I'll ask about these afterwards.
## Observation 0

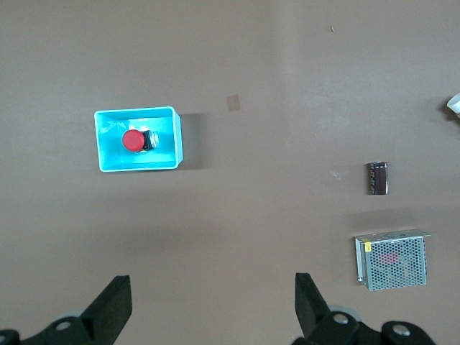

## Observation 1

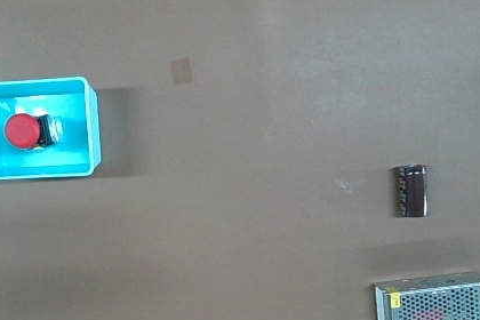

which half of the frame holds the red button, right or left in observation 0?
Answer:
Left.
